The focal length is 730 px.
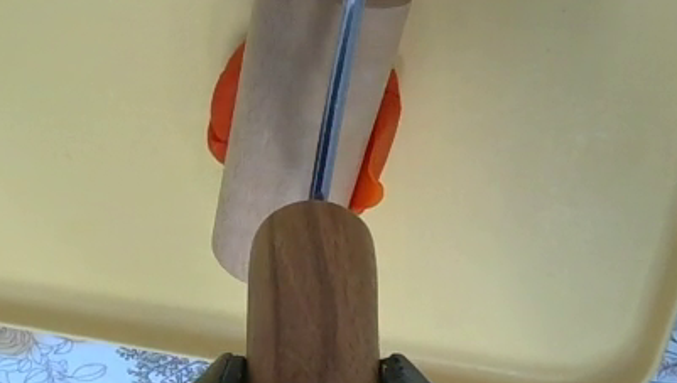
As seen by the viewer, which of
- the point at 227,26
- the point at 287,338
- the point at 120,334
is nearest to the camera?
the point at 287,338

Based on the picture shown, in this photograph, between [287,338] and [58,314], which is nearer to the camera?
[287,338]

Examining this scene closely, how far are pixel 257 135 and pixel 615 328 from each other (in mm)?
150

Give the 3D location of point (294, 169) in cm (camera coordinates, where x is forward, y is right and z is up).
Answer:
(20.0, -1.2, 0.5)

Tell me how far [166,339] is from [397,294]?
0.332 feet

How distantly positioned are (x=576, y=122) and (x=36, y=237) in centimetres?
21.1

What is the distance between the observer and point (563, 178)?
240 millimetres

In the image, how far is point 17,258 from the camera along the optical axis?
0.303 metres

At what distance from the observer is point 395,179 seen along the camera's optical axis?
0.826 feet

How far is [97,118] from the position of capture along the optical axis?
0.870ft

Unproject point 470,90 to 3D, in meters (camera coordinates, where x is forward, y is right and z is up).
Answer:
(0.234, 0.041, 0.031)

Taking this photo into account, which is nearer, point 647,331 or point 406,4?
point 406,4

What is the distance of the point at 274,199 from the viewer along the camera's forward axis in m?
0.206

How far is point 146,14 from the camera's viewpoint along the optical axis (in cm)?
24.4

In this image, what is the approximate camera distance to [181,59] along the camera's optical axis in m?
0.249

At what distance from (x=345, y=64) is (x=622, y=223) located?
0.121 meters

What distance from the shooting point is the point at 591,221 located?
245mm

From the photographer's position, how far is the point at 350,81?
18.7 centimetres

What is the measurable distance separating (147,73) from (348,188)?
0.295ft

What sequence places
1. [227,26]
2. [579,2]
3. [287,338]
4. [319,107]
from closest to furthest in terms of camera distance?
1. [287,338]
2. [319,107]
3. [579,2]
4. [227,26]

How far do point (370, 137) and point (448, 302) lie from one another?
84mm

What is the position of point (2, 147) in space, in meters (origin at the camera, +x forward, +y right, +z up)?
(0.279, -0.129, 0.016)

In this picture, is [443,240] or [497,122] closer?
[497,122]
